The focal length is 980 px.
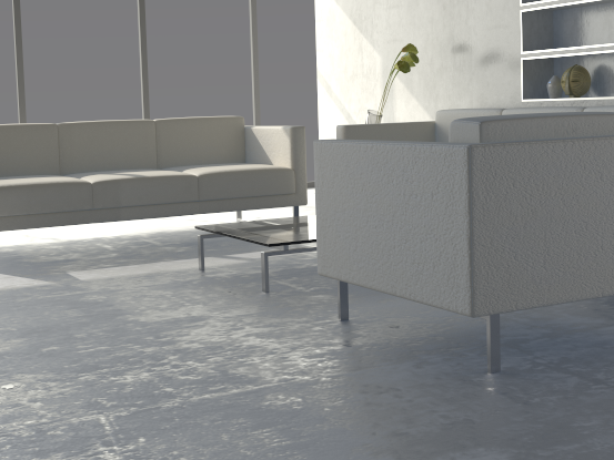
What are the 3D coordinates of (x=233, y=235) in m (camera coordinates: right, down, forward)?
(-0.30, 0.02, 3.98)

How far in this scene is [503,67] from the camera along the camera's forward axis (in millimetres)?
5350

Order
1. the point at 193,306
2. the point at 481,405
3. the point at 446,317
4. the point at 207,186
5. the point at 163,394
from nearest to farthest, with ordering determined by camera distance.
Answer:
the point at 481,405 < the point at 163,394 < the point at 446,317 < the point at 193,306 < the point at 207,186

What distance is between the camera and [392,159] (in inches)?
109

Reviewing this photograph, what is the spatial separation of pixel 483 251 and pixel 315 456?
77 centimetres

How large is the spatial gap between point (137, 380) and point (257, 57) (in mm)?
5720

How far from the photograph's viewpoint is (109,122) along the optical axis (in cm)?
548

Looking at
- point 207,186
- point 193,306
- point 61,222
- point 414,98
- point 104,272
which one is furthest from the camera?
point 414,98

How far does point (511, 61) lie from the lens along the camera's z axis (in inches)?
208

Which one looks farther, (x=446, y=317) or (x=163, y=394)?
(x=446, y=317)

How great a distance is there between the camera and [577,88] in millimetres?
5000

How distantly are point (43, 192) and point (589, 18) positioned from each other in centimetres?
289

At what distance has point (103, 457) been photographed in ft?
6.66

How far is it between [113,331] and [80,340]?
0.45ft

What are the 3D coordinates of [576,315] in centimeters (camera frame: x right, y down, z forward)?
(87, 27, 323)

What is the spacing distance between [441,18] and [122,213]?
2247 mm

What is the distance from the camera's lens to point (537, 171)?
2.57 metres

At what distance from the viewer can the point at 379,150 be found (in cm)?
281

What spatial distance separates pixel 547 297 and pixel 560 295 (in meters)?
0.04

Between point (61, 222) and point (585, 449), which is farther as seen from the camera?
point (61, 222)

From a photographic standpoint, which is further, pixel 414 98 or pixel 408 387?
pixel 414 98

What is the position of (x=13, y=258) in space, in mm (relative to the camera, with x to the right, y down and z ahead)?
(-1442, 142, 4806)

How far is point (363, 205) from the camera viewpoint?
2.91 m
